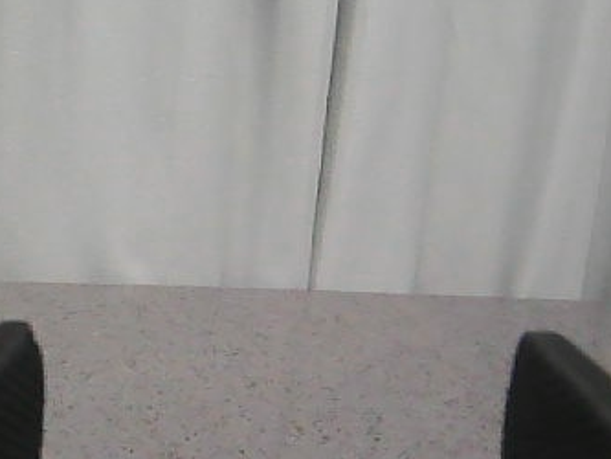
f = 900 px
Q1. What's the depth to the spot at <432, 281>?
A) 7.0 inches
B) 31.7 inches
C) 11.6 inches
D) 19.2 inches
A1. B)

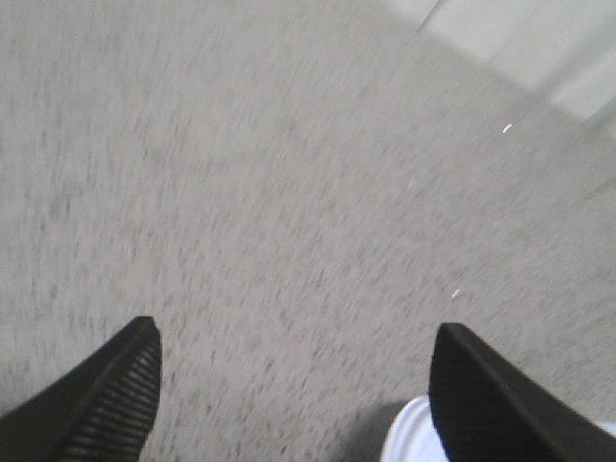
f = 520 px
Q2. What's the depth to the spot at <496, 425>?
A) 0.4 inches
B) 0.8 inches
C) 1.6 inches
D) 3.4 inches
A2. D)

